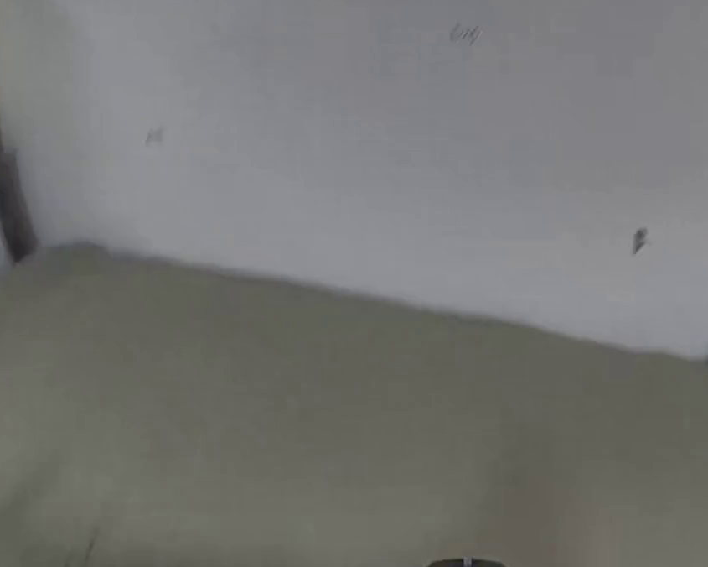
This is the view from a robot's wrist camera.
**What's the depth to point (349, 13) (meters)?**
0.716

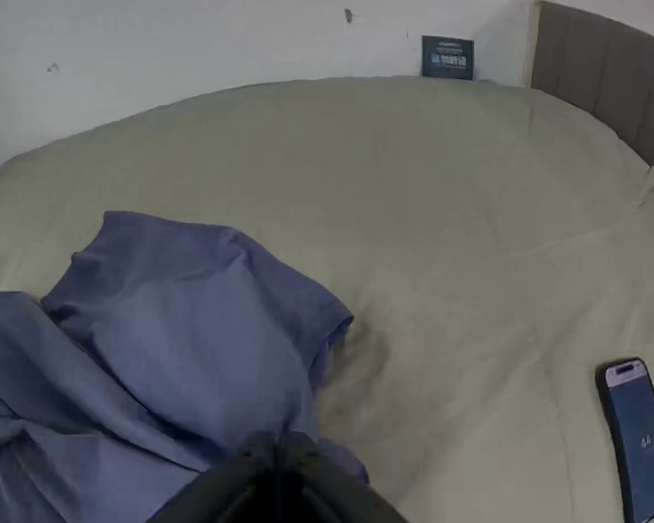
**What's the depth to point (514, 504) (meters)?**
0.153

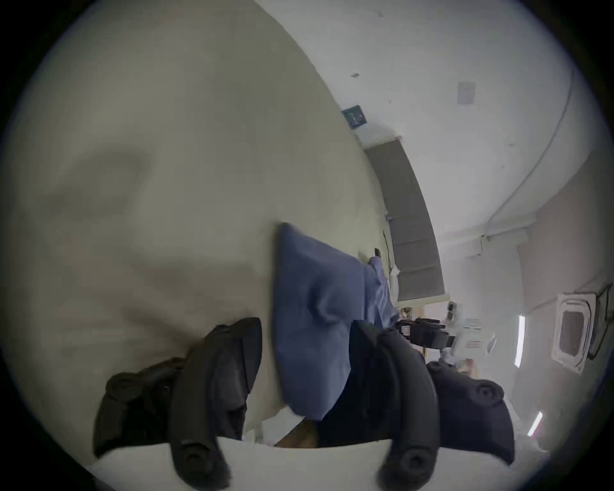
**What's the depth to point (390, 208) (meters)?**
1.041

